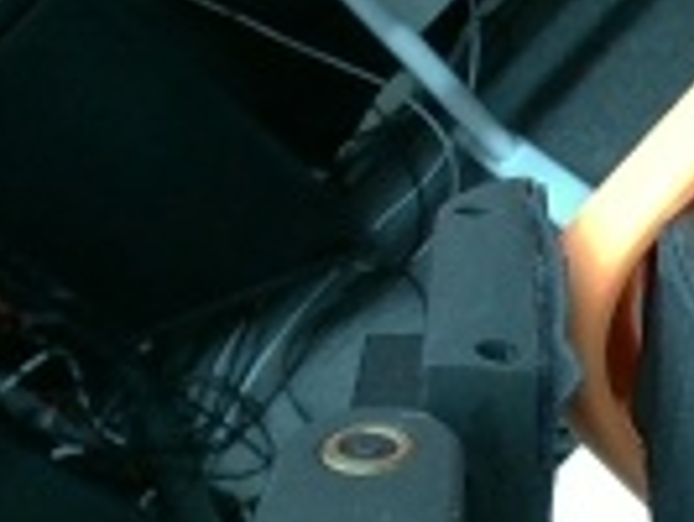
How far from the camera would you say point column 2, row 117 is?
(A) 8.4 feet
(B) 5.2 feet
B
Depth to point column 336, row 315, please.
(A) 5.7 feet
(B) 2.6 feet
A
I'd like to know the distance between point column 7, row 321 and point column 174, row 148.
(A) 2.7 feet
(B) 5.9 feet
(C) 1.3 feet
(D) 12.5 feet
C
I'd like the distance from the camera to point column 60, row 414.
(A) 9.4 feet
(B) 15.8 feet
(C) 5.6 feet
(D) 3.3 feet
C
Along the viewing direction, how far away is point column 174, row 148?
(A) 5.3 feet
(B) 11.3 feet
A
